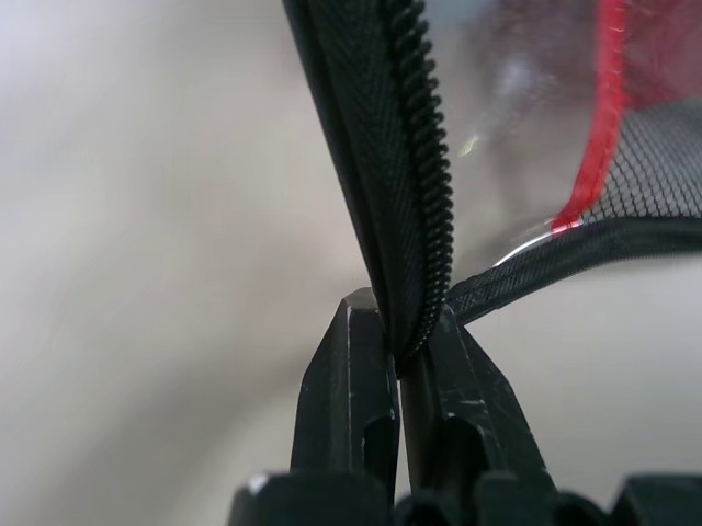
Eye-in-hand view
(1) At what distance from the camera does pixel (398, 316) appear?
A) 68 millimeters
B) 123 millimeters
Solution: A) 68 millimeters
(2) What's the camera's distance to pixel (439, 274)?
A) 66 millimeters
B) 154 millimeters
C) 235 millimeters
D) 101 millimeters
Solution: A) 66 millimeters
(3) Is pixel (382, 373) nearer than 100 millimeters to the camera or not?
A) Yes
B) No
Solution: A) Yes
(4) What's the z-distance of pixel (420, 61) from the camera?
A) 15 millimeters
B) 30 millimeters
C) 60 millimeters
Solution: C) 60 millimeters
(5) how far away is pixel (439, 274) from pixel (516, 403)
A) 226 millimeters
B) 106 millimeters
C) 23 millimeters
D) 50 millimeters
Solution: C) 23 millimeters
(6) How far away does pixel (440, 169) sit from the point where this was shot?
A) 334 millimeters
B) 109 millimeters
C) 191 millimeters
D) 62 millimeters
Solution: D) 62 millimeters
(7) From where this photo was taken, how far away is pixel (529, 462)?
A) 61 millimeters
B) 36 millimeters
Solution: A) 61 millimeters
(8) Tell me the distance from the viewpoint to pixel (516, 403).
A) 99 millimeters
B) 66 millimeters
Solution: B) 66 millimeters
